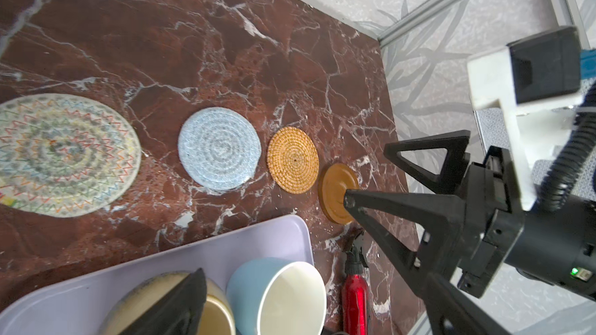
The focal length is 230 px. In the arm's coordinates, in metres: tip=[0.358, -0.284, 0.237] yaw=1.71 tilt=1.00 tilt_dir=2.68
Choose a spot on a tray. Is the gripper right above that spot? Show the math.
Tray: at (48, 327)
Going straight down, the gripper lands at: (178, 254)
Offset right in the image ≈ -0.085 m
Offset up in the image ≈ -0.048 m
Image right, in the arm's axes = (cos(yaw), sin(yaw)) = (cos(1.71), sin(1.71)) = (-0.139, 0.990)
Image up, in the arm's axes = (-sin(yaw), cos(yaw)) = (-0.990, -0.139)
Move = offset right × image right + offset up × image up = -0.085 × (-0.139, 0.990) + (-0.048) × (-0.990, -0.139) = (0.059, -0.077) m
Goal = tip + move = (0.358, -0.284) + (0.059, -0.077) = (0.417, -0.361) m
Length of the move = √(0.059² + (-0.077)²) = 0.097 m
Lined up (within 0.02 m)? 0.097 ≥ 0.02, so no
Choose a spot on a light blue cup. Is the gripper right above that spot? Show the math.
Light blue cup: at (286, 299)
Going straight down, the gripper lands at: (178, 254)
Offset right in the image ≈ 0.117 m
Offset up in the image ≈ -0.052 m
Image right, in the arm's axes = (cos(yaw), sin(yaw)) = (cos(1.71), sin(1.71)) = (-0.139, 0.990)
Image up, in the arm's axes = (-sin(yaw), cos(yaw)) = (-0.990, -0.139)
Move = offset right × image right + offset up × image up = 0.117 × (-0.139, 0.990) + (-0.052) × (-0.990, -0.139) = (0.035, 0.123) m
Goal = tip + move = (0.358, -0.284) + (0.035, 0.123) = (0.393, -0.161) m
Length of the move = √(0.035² + 0.123²) = 0.128 m
Lined up (within 0.02 m)? 0.128 ≥ 0.02, so no
